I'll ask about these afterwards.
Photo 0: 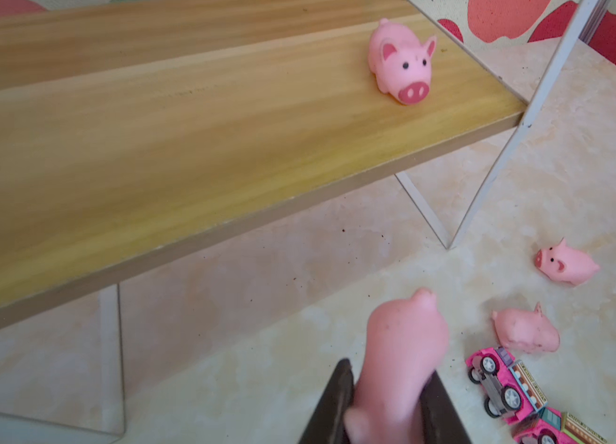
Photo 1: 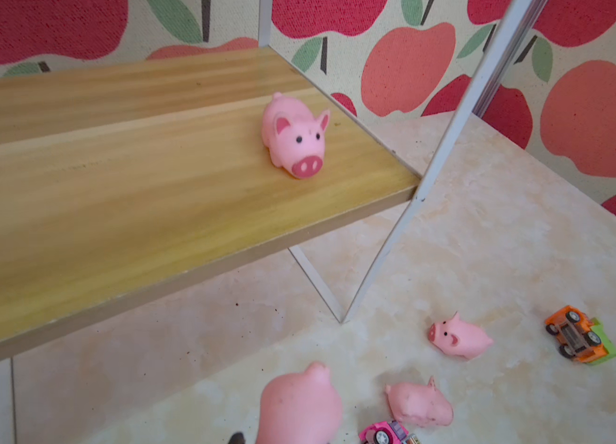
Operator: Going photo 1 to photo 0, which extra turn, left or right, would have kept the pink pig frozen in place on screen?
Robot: right
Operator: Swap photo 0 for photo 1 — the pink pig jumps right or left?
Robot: left
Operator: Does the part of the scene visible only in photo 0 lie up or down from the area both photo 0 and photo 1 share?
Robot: down
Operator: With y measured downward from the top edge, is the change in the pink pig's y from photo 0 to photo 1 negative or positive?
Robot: positive
